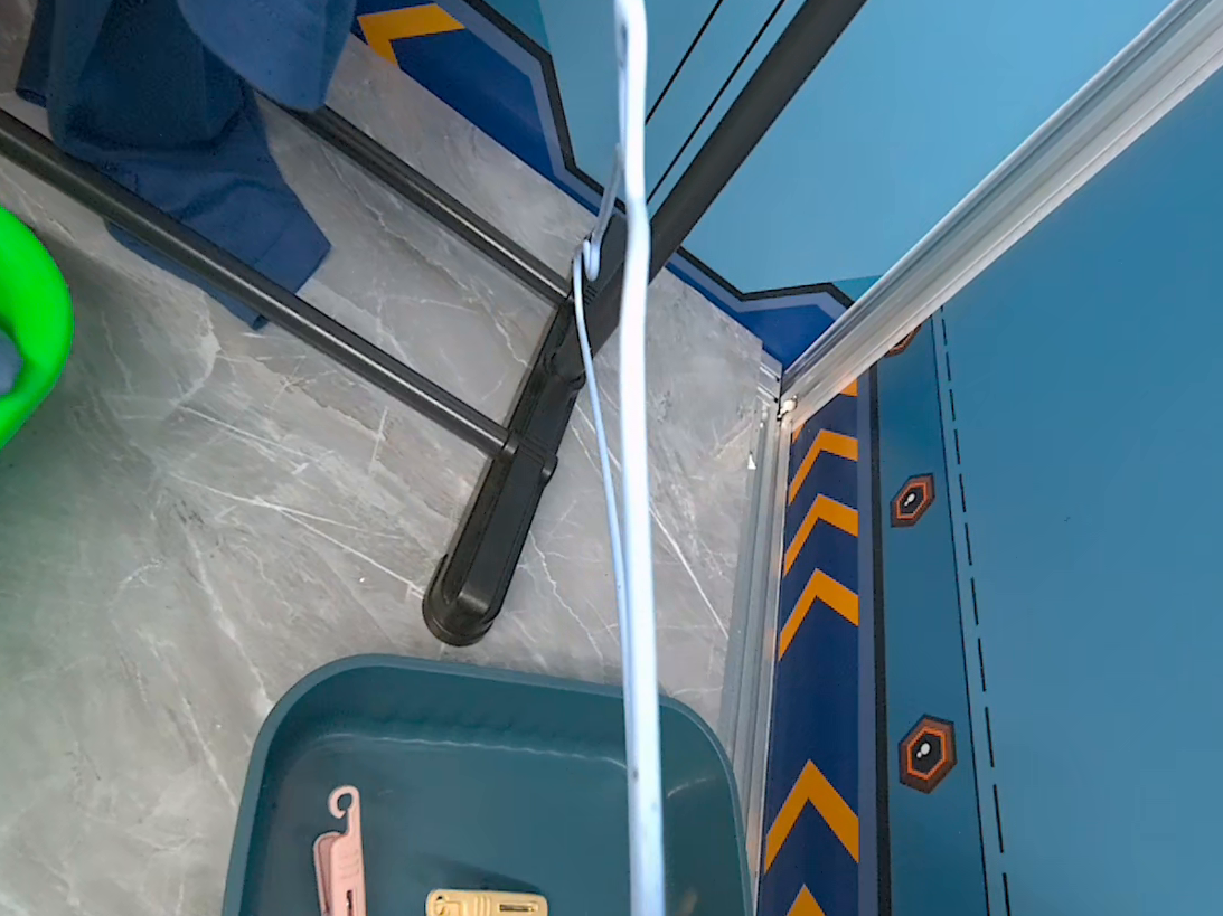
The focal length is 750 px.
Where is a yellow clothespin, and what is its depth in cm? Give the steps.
Location: (486, 909)
Edge pixels: (426, 911), (548, 911)
Size in pixels = 548 - 426 = 122 px
Physical size ≈ 5.9 cm
Depth = focal length · physical size / size in pixels = 750 · 5.9 / 122 = 36.3 cm
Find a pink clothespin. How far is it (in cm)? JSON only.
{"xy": [344, 893], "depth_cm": 32.7}
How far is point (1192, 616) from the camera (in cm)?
36.7
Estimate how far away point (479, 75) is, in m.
0.639
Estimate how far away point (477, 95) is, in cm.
65.1
